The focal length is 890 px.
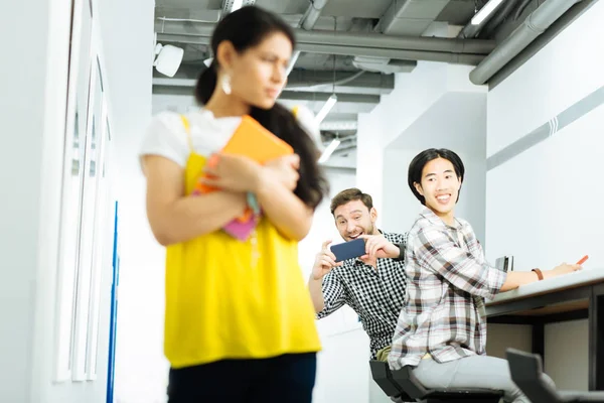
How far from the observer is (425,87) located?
29.7ft

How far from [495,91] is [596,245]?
257 cm

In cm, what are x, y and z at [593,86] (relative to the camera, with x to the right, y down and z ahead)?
(206, -81, 629)

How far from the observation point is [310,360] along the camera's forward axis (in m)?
1.49

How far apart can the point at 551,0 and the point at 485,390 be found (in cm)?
439

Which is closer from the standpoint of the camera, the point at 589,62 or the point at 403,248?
the point at 403,248

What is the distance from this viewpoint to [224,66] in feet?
5.09

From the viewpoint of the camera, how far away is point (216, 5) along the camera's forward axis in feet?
27.6

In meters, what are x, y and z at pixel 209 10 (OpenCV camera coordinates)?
(-0.93, -1.93, 8.98)

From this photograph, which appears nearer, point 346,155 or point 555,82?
point 555,82

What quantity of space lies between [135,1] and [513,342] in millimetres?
2776

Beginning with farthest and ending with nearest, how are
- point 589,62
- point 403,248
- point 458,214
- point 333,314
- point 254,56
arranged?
point 333,314, point 458,214, point 589,62, point 403,248, point 254,56

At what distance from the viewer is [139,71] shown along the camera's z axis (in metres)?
5.60

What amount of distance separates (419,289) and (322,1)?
4974 mm

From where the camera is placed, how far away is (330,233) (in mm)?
14664

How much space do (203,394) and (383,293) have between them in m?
2.30

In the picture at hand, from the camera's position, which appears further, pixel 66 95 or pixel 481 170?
pixel 481 170

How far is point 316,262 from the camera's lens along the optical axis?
284cm

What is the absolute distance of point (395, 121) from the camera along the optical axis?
10078mm

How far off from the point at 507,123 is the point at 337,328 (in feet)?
15.1

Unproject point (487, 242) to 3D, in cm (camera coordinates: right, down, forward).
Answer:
(169, 37, 812)

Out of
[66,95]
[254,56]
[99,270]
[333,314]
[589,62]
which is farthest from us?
[333,314]

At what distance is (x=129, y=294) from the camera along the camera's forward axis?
18.5 ft
